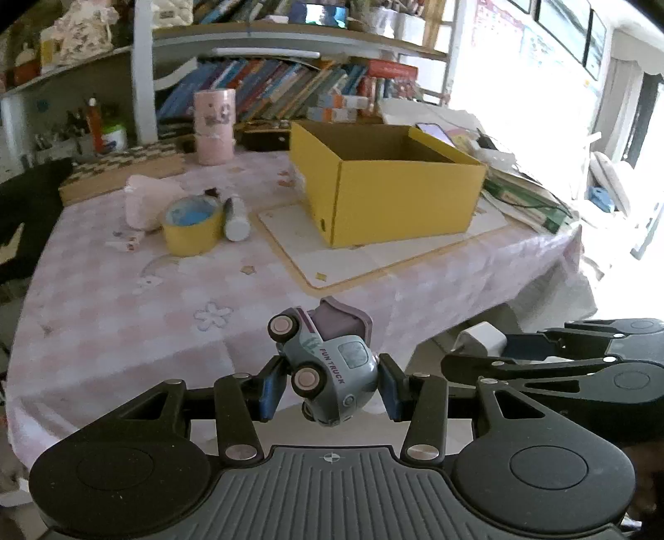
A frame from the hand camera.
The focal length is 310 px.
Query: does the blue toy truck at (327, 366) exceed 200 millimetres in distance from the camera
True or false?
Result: false
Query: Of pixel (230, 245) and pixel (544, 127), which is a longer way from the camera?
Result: pixel (544, 127)
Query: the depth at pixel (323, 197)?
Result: 375 millimetres
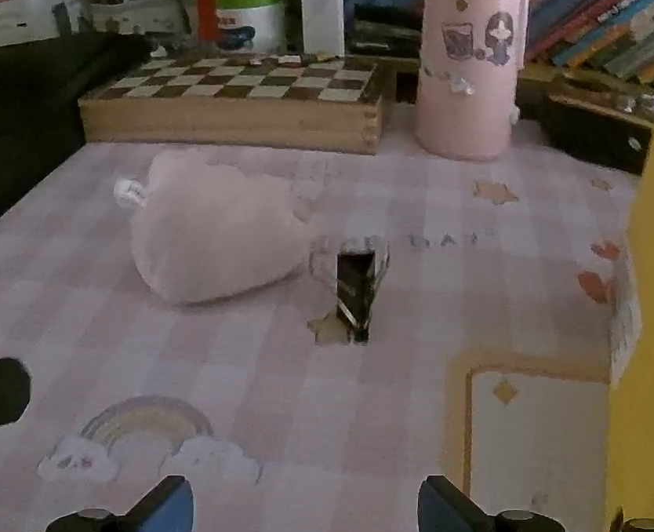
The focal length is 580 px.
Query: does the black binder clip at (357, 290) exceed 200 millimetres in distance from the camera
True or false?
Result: true
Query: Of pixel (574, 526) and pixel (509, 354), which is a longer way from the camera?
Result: pixel (509, 354)
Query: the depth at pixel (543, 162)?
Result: 490 millimetres
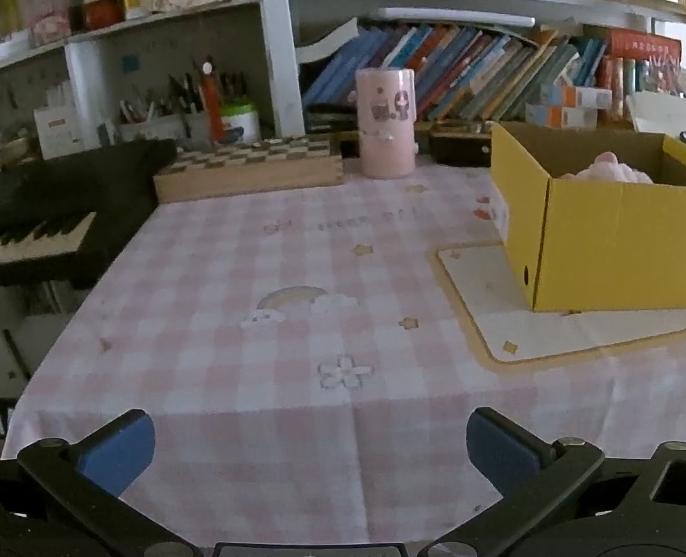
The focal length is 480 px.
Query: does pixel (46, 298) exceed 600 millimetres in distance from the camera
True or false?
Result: true
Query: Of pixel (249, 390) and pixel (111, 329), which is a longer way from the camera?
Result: pixel (111, 329)
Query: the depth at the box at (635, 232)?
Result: 339 millimetres
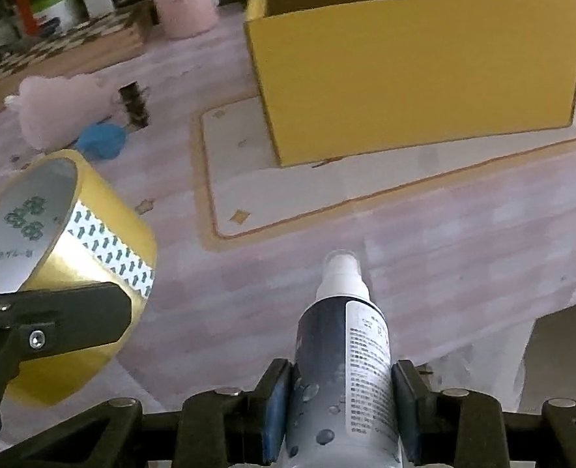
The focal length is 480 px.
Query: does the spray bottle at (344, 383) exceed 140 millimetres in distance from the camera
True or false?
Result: false
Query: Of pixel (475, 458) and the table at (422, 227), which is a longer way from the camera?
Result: the table at (422, 227)
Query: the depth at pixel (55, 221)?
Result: 191 millimetres
